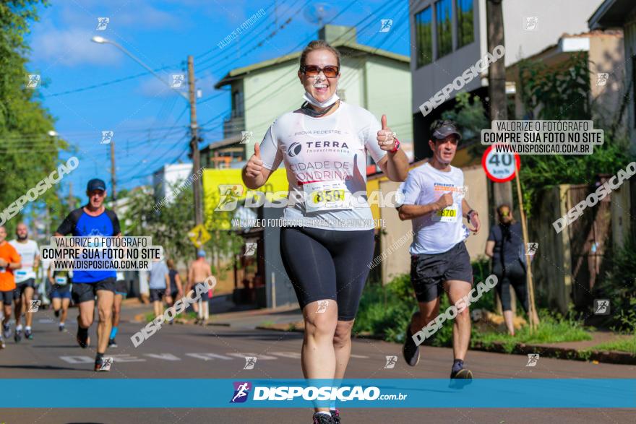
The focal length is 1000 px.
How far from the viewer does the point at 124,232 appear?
46688mm

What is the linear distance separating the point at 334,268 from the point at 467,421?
1.64 m

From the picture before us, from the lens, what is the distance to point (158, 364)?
11.7m

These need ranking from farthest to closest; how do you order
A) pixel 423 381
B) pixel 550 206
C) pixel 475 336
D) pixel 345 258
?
pixel 550 206
pixel 475 336
pixel 423 381
pixel 345 258

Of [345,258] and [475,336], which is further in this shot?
[475,336]

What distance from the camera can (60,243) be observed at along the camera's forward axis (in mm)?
10750

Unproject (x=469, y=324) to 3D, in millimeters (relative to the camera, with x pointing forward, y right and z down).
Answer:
(8125, 1227, 914)

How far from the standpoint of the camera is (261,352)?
1356 cm

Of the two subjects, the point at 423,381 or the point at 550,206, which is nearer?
the point at 423,381

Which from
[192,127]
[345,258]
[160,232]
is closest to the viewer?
[345,258]

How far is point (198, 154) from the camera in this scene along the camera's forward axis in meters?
30.5

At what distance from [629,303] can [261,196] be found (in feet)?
74.8

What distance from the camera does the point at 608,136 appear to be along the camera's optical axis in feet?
58.5

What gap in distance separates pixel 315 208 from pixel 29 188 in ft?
108

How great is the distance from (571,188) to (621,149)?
1636mm

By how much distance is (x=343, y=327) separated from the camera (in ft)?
18.4

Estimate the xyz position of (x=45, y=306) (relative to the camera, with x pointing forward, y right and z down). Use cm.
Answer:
(4981, -1352, 470)

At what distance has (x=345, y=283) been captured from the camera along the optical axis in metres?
5.57

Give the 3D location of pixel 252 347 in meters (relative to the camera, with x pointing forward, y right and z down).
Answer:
(15.28, -1.00, 2.06)

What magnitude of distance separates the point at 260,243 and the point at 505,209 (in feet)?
81.1

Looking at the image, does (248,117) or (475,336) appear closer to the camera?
(475,336)

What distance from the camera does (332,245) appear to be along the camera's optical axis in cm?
553

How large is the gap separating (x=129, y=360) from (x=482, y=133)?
19.5 ft
